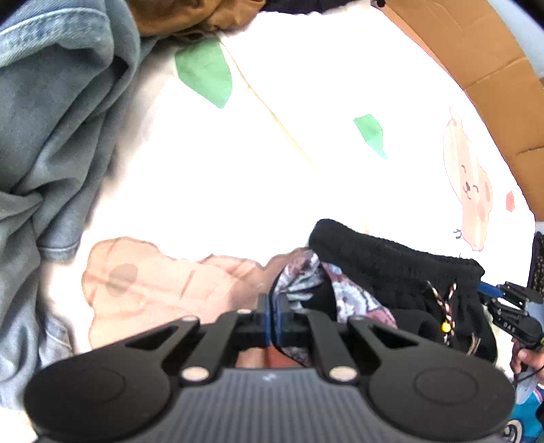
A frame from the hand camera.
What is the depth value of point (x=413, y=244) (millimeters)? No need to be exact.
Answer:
roughly 223 millimetres
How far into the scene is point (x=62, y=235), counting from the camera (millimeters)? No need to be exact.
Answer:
roughly 128 millimetres
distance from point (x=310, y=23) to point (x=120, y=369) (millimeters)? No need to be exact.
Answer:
roughly 314 millimetres
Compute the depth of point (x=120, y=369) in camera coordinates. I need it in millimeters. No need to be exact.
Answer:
roughly 53 millimetres
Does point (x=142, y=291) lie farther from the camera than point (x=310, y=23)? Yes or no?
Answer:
no
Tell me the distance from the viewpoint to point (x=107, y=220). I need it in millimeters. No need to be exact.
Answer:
roughly 143 millimetres
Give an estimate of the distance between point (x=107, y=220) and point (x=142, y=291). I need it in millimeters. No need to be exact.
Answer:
roughly 54 millimetres
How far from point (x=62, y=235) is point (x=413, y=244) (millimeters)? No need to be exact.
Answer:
roughly 302 millimetres
